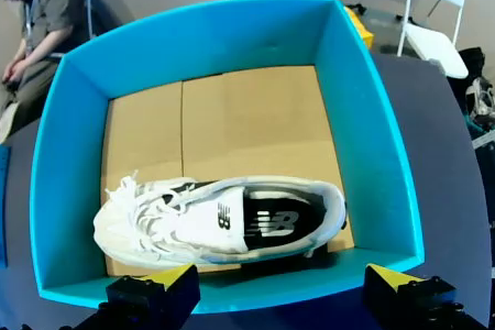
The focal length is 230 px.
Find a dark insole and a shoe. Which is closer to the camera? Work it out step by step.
Dark insole: pixel (274, 221), depth ≈ 24.4 cm
Shoe: pixel (240, 220), depth ≈ 17.6 cm
Comparison: 17.6 < 24.4
Answer: shoe
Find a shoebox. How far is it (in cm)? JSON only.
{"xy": [270, 77], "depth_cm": 32.6}
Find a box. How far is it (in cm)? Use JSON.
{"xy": [213, 39], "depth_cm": 24.8}
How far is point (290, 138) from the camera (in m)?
0.310
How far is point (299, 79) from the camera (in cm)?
33.0
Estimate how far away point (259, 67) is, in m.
0.326
